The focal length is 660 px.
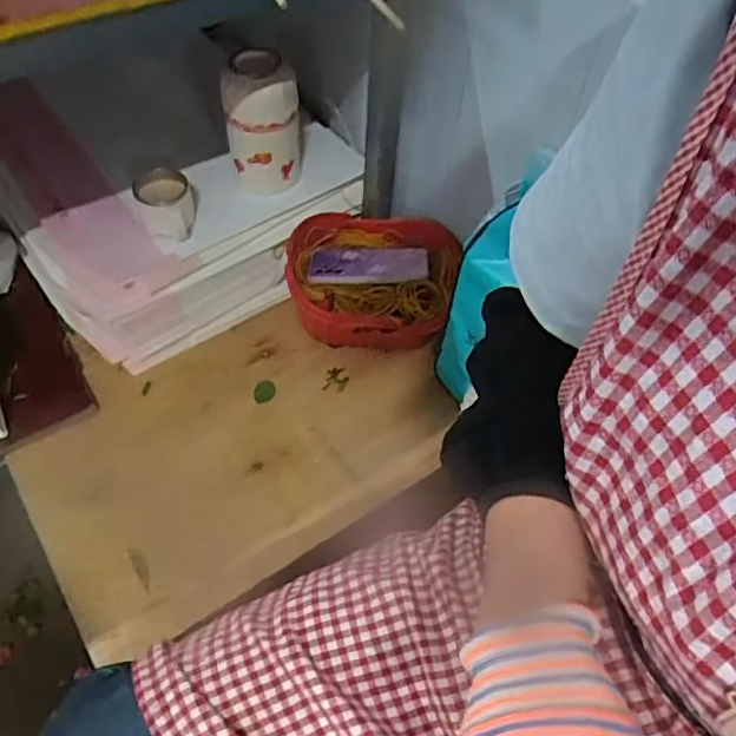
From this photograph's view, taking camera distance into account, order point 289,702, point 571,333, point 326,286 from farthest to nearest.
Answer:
point 326,286
point 289,702
point 571,333

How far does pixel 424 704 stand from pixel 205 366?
56.8cm

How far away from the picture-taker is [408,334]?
85.9 cm

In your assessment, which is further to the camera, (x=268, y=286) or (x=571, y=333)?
(x=268, y=286)

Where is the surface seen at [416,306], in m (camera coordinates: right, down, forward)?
(0.063, -0.079, 0.840)

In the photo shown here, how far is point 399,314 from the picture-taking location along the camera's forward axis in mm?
844

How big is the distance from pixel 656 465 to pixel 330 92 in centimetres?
80.6

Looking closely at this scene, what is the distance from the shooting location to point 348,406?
87.6 cm

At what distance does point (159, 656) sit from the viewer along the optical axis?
18.91 inches

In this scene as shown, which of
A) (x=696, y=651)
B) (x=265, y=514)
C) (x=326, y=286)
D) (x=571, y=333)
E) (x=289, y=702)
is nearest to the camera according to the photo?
(x=696, y=651)

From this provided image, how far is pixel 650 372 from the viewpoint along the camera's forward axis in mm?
232

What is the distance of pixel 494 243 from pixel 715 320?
500 millimetres

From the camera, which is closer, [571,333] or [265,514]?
[571,333]

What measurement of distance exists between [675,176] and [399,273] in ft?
2.21

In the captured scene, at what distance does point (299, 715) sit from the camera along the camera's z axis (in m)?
0.43

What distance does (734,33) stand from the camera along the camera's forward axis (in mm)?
189

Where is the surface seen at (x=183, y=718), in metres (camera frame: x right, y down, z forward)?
(-0.124, 0.236, 0.440)

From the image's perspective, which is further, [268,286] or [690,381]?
[268,286]

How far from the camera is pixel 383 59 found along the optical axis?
0.74 metres

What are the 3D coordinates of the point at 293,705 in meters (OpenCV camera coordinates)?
(-0.050, 0.225, 0.437)

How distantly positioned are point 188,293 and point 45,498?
0.976 feet

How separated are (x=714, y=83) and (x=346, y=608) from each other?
15.53 inches

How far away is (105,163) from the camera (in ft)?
2.87
